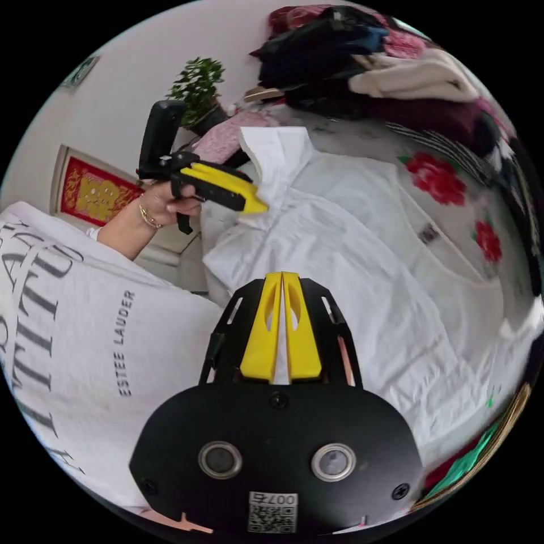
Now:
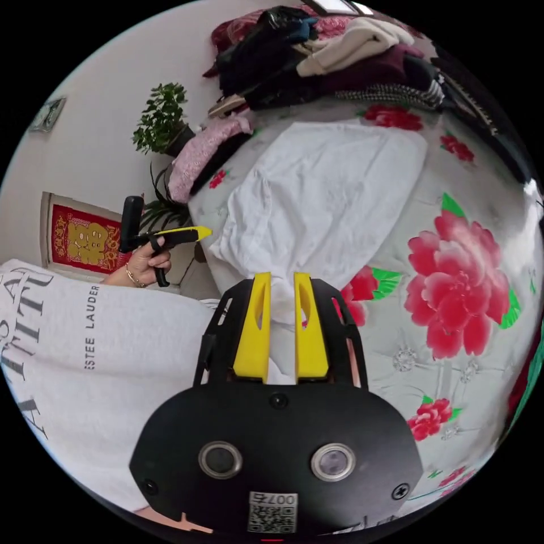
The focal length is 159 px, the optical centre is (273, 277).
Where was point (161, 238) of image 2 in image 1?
moved
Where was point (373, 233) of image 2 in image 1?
[360, 321]
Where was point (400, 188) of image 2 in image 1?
[410, 283]
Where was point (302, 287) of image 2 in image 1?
moved
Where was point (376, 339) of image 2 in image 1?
hidden
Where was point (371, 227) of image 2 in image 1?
[360, 314]
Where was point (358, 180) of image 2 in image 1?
[370, 256]
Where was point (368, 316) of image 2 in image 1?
hidden
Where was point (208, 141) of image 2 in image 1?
[232, 138]
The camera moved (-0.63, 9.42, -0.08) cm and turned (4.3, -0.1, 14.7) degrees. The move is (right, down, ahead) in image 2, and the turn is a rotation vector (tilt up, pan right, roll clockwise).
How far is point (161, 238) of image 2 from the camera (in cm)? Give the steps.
Same point in image 1: it moved, so can't triangulate
Depth ≈ 23.0 cm
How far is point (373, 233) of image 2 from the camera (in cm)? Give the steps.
Same point in image 1: (360, 321)
Lens distortion: too large to triangulate
Depth ≈ 17.3 cm
